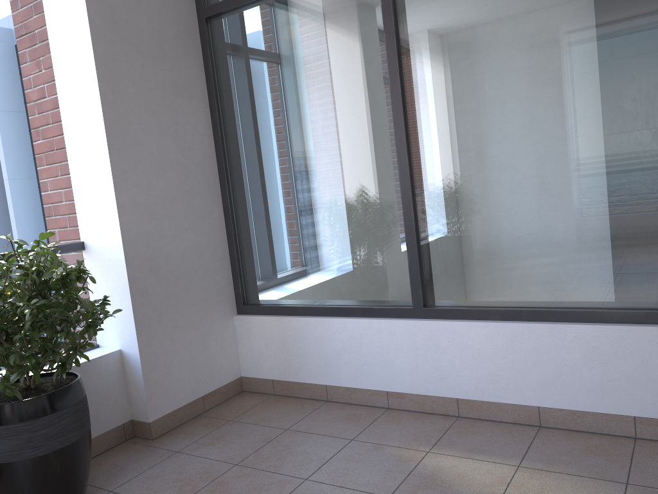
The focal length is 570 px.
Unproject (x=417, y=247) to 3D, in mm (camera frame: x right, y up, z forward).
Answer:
(457, -2, 2947)

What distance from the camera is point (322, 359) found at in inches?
131

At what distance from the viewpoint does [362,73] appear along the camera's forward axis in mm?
2994

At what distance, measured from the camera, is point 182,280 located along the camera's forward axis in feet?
10.8

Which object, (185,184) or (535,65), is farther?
(185,184)

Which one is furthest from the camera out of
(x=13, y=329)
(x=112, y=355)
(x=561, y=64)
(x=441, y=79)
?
(x=112, y=355)

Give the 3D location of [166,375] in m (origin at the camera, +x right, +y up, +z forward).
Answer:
(-0.90, -0.72, 3.18)

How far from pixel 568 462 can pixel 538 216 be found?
3.49ft

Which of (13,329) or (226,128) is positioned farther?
(226,128)

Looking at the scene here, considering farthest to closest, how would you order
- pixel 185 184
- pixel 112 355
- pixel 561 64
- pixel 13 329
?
pixel 185 184 > pixel 112 355 > pixel 561 64 > pixel 13 329

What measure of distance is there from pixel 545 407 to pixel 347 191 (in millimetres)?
1475

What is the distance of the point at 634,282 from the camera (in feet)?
8.04

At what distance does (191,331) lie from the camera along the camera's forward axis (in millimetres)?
3348

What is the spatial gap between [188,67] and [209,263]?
3.90ft

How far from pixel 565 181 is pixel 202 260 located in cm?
207

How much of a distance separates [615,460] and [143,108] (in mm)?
2840

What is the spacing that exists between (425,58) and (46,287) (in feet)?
6.57

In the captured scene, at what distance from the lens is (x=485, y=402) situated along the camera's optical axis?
2.83 meters

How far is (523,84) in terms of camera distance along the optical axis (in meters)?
2.58

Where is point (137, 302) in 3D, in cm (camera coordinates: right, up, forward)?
(-102, -30, 303)

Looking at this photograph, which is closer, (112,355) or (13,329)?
(13,329)

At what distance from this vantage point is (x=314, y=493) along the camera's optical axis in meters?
2.34

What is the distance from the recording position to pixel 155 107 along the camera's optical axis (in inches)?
126
